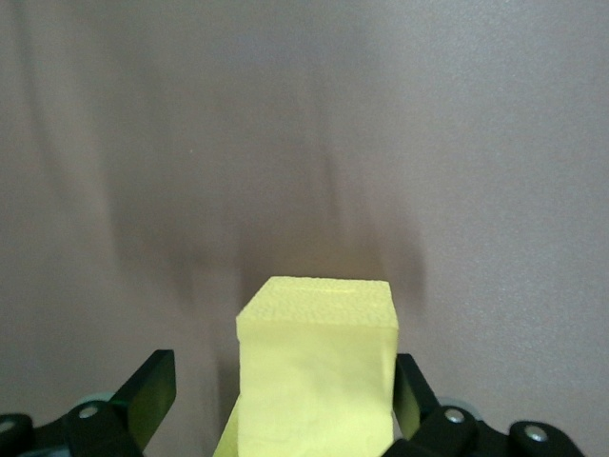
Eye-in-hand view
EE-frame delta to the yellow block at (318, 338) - 1cm to the right, 3cm up and 3cm back
